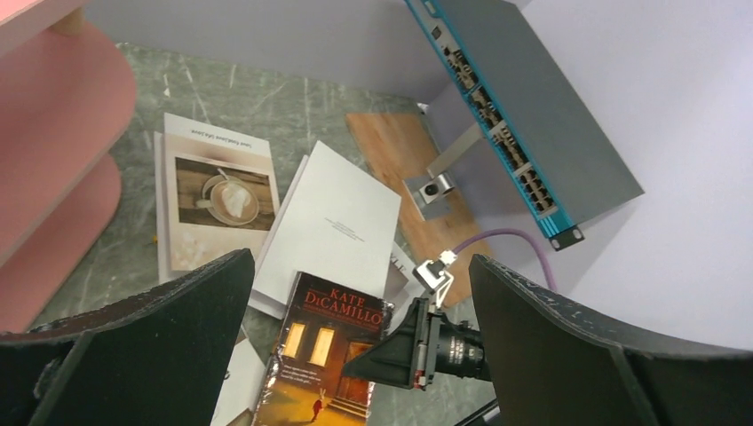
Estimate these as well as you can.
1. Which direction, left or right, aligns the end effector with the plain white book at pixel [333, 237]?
left
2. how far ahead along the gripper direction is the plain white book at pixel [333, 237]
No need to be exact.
232 mm
